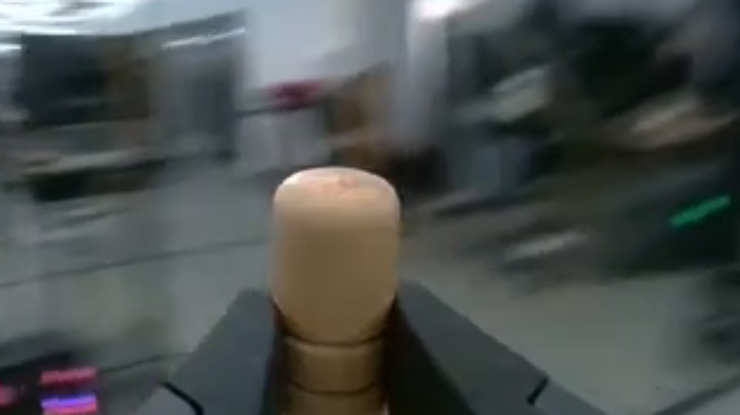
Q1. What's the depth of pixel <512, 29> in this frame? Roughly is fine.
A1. The estimated depth of pixel <512, 29> from the camera is 4.9 m.

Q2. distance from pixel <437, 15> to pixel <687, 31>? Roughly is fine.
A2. Straight-line distance, pixel <437, 15> to pixel <687, 31>: 1.5 m.

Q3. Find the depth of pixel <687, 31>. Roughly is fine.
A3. Looking through the camera, pixel <687, 31> is about 4.8 m away.

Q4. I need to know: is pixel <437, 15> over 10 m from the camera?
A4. No

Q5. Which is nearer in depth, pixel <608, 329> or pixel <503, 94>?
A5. Of pixel <608, 329> and pixel <503, 94>, the lower depth value goes to pixel <608, 329>.

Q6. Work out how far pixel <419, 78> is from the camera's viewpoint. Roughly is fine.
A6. The depth of pixel <419, 78> is 5.0 m.

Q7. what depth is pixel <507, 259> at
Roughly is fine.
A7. The range from the camera to pixel <507, 259> is 5.1 m.

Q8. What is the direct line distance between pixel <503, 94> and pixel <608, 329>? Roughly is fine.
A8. Pixel <503, 94> and pixel <608, 329> sit about 1.6 m from each other.

